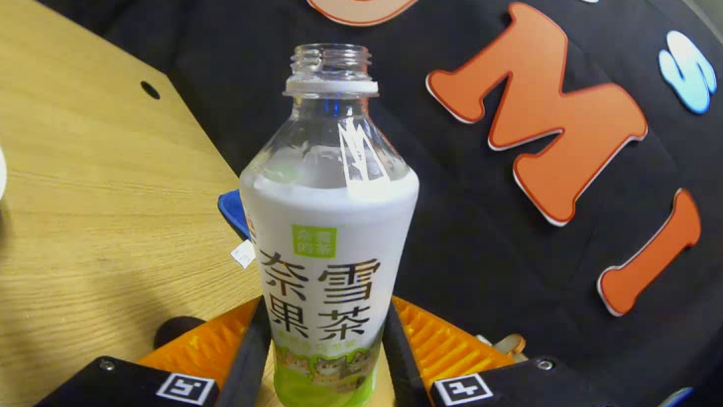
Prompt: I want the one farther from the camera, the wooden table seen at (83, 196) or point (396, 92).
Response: Point (396, 92).

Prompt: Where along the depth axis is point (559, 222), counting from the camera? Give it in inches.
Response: Maybe 17.2in.

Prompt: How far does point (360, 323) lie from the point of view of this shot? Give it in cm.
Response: Point (360, 323) sits about 10.5cm away.

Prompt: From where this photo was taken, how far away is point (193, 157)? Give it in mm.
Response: Roughly 516mm.

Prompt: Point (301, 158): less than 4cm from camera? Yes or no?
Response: no

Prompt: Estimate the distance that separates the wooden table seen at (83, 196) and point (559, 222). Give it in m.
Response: It's about 0.635m.

